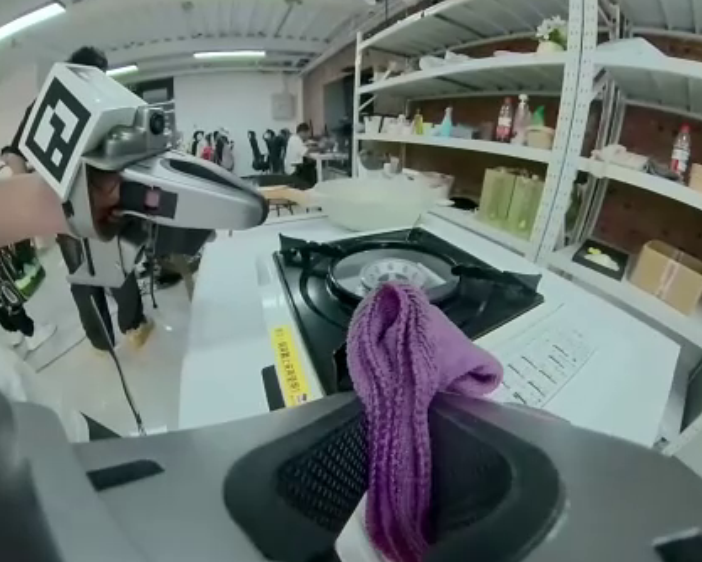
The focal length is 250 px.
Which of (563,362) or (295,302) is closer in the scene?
(563,362)

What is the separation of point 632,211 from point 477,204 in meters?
0.96

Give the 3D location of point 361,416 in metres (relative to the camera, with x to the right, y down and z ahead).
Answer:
(0.003, 0.051, 0.091)

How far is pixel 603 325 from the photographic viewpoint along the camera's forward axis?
0.27 metres

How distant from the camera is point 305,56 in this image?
4352 mm

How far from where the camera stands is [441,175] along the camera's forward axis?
6.086 feet

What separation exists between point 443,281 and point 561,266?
1.01 metres

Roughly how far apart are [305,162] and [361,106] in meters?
1.76

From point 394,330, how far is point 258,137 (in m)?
6.53

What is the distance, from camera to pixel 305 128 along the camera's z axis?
3709 millimetres

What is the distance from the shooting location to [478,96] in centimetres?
155.1

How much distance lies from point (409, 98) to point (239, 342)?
2.80 meters

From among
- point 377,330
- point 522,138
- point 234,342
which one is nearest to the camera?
point 377,330

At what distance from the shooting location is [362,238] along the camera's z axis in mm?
329

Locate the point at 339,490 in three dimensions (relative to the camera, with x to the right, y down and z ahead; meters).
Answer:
(-0.007, 0.076, 0.080)

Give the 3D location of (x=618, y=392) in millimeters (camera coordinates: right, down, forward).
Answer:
(285, 130, 175)

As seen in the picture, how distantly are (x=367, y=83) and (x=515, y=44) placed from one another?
138.3 centimetres

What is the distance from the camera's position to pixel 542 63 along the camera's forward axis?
65.3cm

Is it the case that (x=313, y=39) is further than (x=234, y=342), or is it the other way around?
(x=313, y=39)

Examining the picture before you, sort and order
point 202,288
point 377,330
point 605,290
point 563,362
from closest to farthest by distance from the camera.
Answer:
1. point 377,330
2. point 563,362
3. point 202,288
4. point 605,290

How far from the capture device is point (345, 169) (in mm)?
3237

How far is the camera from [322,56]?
3.95 meters

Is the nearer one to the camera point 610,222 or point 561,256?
point 561,256
